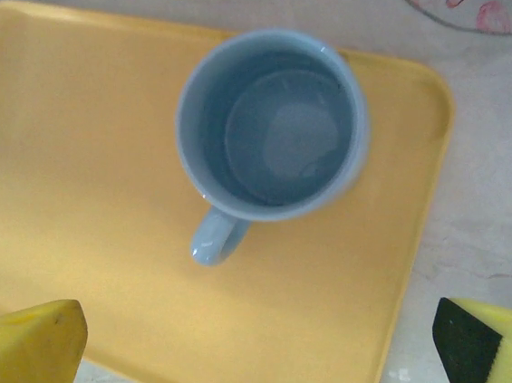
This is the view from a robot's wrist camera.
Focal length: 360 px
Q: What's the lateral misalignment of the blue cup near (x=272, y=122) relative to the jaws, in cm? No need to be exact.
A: Right 1 cm.
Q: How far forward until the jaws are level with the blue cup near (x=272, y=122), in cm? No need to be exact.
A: Approximately 17 cm.
